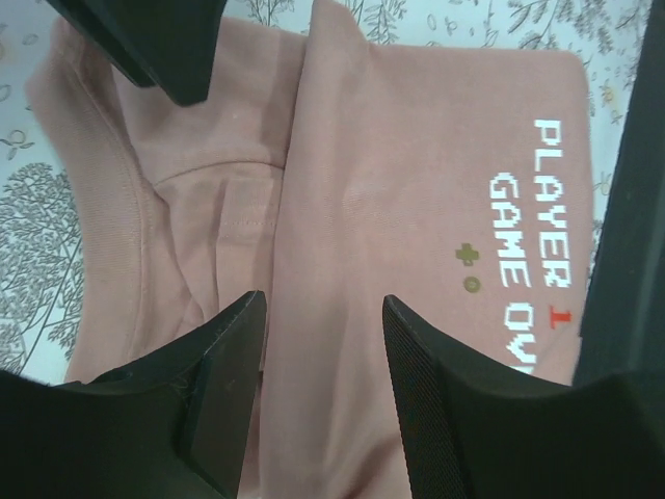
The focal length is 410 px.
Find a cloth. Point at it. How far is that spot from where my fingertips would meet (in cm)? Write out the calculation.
Where the fingertips would meet: at (320, 302), depth ≈ 14.9 cm
Cloth: at (347, 172), depth ≈ 17.5 cm
Forward = object depth − fingertip depth = 17.5 − 14.9 = 2.6 cm
Right of the fingertips ≈ 1.1 cm
Down from the fingertips ≈ -5.3 cm
Distance = √(forward² + right² + down²) = √(2.6² + 1.1² + (-5.3)²) = 6.0 cm
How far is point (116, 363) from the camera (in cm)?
17.7
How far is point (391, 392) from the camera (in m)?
0.174
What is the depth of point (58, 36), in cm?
16.8
